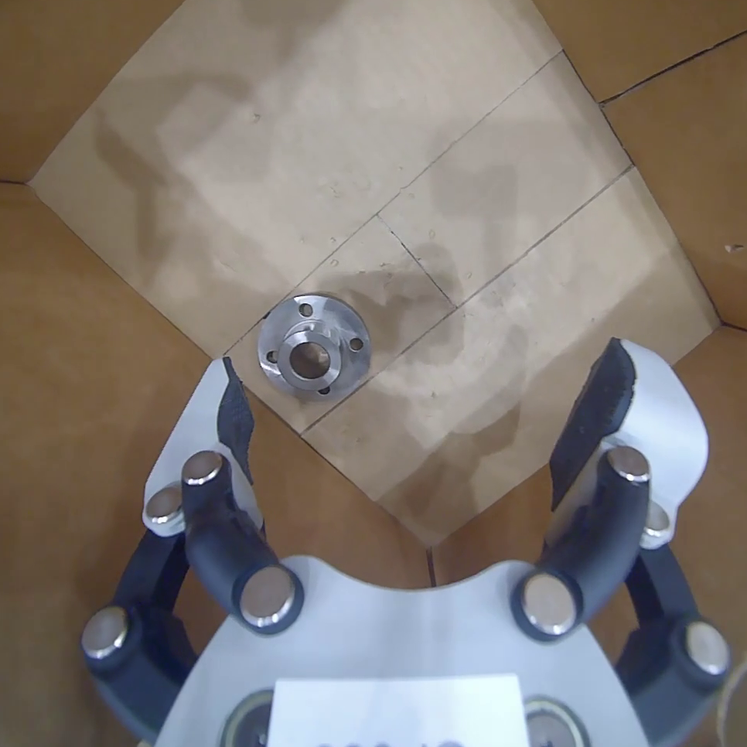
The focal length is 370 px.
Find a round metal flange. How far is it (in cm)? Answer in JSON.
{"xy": [313, 356], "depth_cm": 19.1}
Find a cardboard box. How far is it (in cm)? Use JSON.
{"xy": [322, 144], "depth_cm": 16.2}
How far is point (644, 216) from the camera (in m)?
0.183
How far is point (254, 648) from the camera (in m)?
0.052
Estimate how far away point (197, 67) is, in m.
0.147
